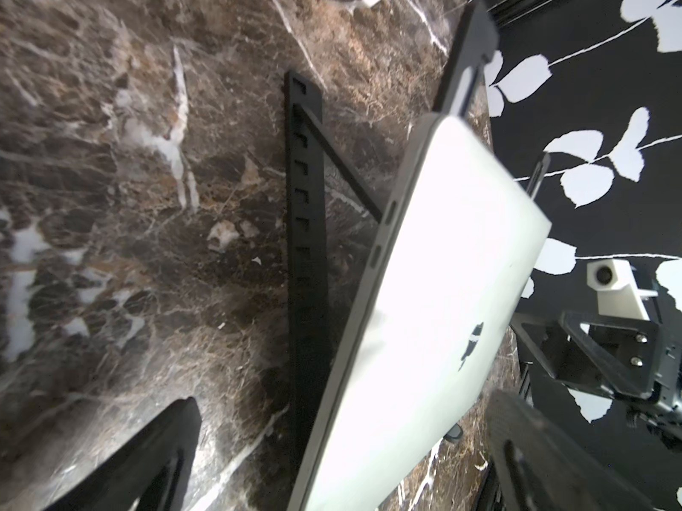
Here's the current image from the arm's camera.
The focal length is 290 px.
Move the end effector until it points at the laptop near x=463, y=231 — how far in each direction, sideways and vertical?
right 56mm and up 38mm

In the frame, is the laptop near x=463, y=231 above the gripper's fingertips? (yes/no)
yes

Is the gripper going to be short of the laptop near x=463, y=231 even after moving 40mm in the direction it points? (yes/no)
yes

